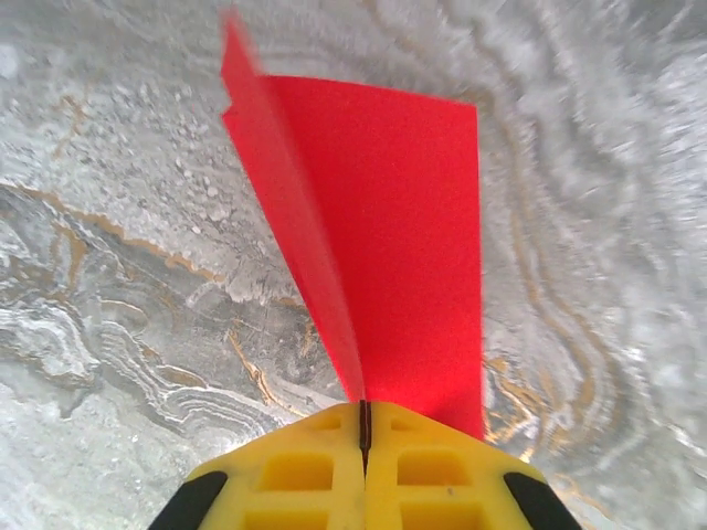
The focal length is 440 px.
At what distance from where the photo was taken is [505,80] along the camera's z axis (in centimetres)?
13.6

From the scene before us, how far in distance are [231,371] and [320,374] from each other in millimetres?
30

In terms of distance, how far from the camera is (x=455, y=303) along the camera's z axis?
142mm

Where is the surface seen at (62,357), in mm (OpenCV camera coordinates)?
(-99, 31, 143)

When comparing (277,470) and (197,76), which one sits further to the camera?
(197,76)

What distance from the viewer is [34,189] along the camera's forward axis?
139 mm

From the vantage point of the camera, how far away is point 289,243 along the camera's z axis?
0.460ft

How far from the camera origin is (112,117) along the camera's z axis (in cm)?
13.7

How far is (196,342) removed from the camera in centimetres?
14.3

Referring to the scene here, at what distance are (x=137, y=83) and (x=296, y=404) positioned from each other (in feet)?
0.38

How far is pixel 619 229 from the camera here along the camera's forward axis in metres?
0.14

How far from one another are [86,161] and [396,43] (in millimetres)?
105

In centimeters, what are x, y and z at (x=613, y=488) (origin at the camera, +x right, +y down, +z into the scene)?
(8.8, 7.7, 14.7)

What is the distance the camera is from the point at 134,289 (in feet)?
0.46

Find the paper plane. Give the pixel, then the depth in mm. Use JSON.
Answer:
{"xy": [388, 243], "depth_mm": 141}

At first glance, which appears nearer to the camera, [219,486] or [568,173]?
[219,486]

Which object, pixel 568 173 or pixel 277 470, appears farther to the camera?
pixel 568 173

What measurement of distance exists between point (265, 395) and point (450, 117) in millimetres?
109
